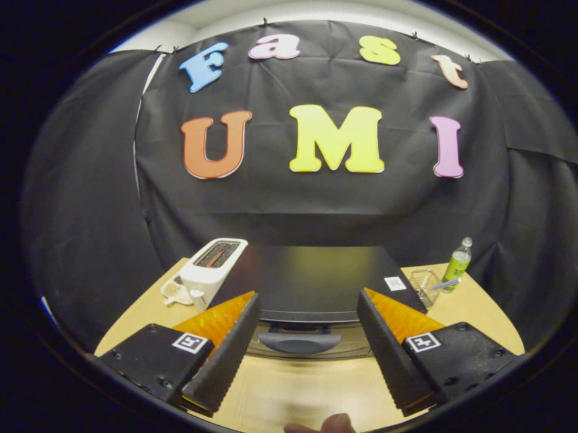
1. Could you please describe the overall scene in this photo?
A two-jawed gripper reaches towards a light wooden table that holds a large black object, a white item and some smaller things. Behind the table hangs a dark curtain decorated with large colourful letters. The view is rounded, as if seen through a fisheye lens.
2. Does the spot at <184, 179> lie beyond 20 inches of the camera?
yes
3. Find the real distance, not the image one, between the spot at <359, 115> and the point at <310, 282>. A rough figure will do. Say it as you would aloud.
twenty-six inches
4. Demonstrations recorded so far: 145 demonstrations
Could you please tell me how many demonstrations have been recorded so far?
145 demonstrations
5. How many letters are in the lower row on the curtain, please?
Three letters
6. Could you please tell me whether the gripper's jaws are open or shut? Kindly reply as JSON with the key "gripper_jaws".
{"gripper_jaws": "open"}
